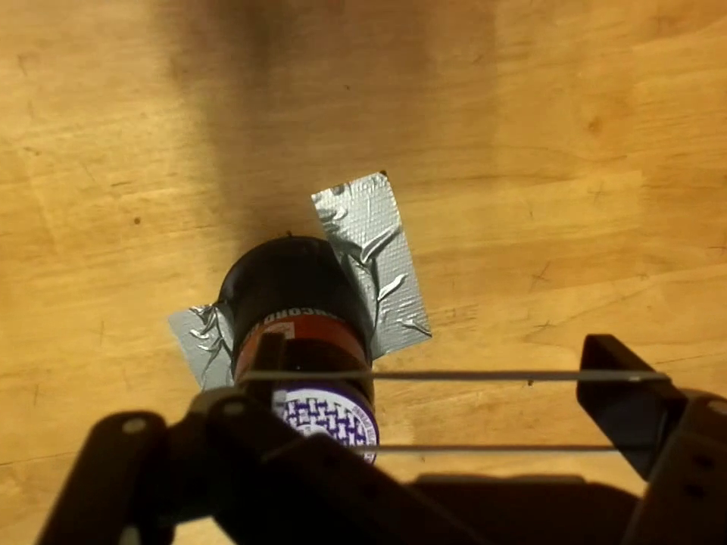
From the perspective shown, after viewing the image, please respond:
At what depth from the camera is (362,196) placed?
34.8cm

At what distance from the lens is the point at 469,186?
356mm

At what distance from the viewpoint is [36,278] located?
13.30 inches

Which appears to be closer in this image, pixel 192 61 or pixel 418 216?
pixel 192 61

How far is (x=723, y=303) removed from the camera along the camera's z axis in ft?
1.374

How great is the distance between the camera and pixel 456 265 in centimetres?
37.6

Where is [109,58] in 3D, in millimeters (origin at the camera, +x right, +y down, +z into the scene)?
(-139, -117, 297)

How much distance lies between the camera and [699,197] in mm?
382

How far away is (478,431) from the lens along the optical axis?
435mm

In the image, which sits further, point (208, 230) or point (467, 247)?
point (467, 247)

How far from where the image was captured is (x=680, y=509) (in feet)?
0.268

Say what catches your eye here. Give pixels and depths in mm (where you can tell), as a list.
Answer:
- cup [323,337]: 272 mm
- rubber band [478,375]

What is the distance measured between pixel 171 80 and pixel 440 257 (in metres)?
0.197

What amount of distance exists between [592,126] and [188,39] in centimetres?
24.5

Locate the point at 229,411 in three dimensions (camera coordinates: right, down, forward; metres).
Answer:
(-0.027, 0.028, 0.112)

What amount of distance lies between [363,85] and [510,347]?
212 millimetres

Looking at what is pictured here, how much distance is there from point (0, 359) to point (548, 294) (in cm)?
37.4

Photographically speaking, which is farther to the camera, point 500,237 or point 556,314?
point 556,314
